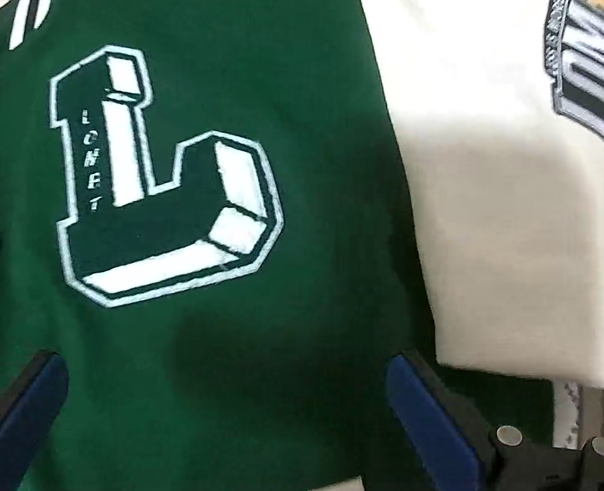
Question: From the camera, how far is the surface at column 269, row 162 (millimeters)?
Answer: about 152mm

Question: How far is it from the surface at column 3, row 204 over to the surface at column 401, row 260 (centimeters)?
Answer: about 19.7cm

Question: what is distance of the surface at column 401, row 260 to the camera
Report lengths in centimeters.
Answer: about 14.2cm

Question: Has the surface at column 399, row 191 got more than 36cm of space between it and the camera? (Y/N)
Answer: N

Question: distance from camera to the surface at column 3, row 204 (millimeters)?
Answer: about 160mm

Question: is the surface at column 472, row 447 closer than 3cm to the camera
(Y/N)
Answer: N

